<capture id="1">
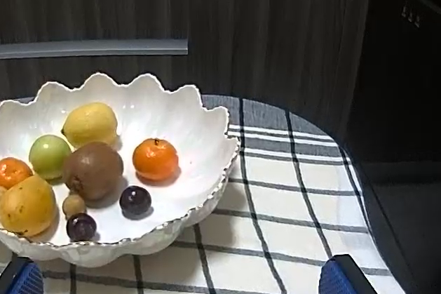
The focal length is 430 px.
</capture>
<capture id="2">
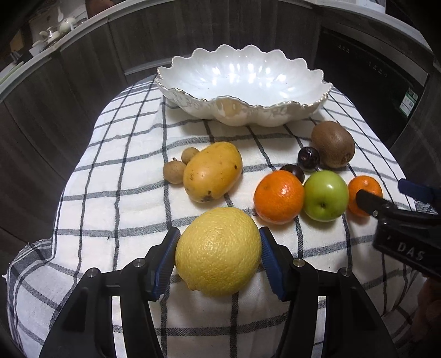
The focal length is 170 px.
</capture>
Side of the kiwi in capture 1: left.
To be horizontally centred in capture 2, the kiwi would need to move left.
